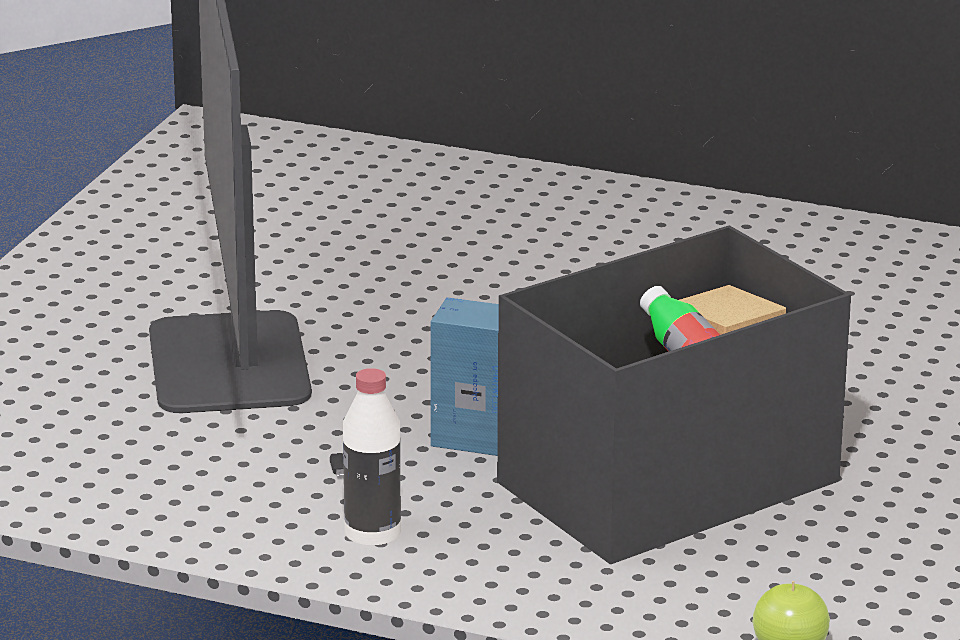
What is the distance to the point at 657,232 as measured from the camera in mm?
3905

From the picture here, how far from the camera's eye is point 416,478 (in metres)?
3.37

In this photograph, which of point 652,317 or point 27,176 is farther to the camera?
point 27,176

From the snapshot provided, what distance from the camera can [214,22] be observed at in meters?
3.37

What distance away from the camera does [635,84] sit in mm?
3999

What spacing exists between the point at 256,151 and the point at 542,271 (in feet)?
1.65

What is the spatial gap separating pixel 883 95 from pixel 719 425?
801mm

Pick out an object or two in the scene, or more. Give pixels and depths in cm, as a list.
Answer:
- bottle (371, 463): 320.0 cm
- box (464, 376): 337.5 cm

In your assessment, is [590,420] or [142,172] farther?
[142,172]

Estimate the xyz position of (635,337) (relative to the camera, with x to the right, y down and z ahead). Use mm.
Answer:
(165, 19, 3387)

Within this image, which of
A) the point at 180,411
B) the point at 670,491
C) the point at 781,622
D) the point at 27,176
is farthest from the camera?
the point at 27,176

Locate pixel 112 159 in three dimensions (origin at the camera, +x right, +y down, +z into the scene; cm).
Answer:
(-65.5, -28.6, 569.5)

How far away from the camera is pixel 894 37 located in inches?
151.44

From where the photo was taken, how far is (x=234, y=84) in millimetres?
3149

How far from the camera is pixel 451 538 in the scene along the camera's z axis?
325.6 cm

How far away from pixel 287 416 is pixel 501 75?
0.75 meters

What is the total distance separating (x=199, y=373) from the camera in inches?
139.81

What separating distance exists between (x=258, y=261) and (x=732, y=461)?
31.65 inches
